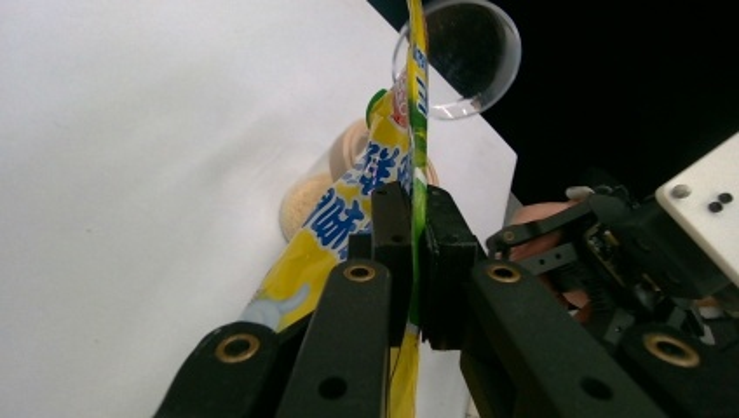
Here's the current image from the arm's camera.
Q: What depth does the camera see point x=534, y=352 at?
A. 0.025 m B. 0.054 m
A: B
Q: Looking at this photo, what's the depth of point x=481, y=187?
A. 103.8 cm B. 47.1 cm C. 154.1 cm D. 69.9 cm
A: B
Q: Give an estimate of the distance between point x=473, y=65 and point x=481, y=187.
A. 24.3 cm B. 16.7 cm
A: A
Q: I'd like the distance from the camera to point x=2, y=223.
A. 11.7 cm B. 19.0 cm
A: B
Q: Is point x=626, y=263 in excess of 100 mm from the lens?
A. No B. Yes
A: B
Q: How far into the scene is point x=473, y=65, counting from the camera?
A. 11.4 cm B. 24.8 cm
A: B
